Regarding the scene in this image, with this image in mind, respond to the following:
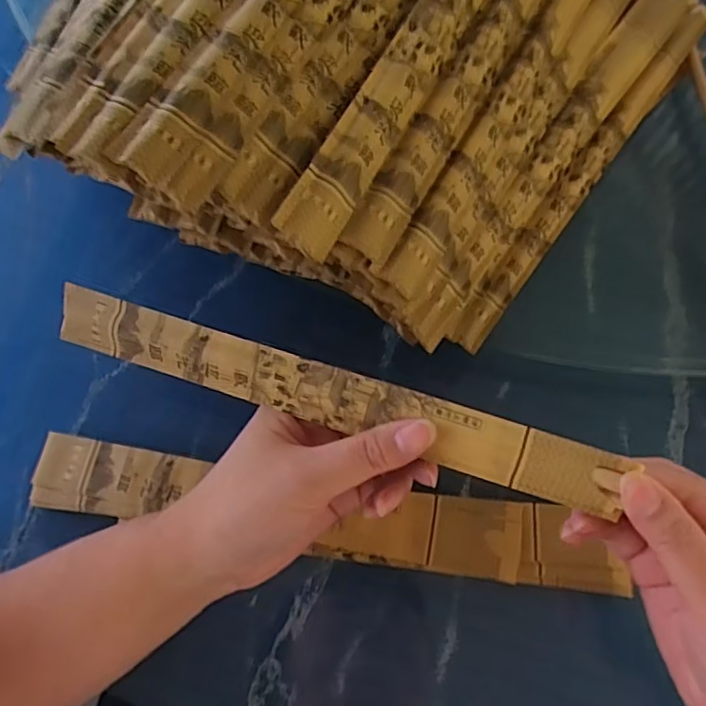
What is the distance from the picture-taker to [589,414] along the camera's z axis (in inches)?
13.71

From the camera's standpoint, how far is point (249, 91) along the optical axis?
0.852 ft

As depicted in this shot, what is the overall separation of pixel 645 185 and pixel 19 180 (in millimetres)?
405

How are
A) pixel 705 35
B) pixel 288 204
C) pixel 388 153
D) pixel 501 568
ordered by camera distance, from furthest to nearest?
pixel 705 35 > pixel 501 568 > pixel 388 153 > pixel 288 204

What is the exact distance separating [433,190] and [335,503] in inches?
6.20

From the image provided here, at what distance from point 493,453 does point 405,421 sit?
1.46 inches

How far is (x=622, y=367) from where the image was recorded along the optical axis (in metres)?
0.35

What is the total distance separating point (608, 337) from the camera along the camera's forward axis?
1.178 ft

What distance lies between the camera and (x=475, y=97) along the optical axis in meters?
0.30

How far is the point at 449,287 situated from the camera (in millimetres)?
297

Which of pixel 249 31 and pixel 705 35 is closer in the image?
pixel 249 31

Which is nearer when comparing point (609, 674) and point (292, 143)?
point (292, 143)

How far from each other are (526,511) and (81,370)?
0.866 ft

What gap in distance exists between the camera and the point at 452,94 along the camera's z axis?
0.29m

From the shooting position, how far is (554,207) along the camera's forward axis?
33.2 centimetres

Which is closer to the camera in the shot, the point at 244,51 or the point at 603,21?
the point at 244,51

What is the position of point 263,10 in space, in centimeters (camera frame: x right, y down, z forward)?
(-3.9, -15.0, 26.6)

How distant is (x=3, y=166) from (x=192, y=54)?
217mm

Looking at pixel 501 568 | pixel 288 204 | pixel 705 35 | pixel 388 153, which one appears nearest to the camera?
pixel 288 204

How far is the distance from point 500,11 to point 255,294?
0.20 metres

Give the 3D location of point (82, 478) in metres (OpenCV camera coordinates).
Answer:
(-0.148, 0.069, 0.332)

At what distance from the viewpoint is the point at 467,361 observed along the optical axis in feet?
1.18

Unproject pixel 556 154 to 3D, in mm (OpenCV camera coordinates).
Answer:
(107, -104, 318)
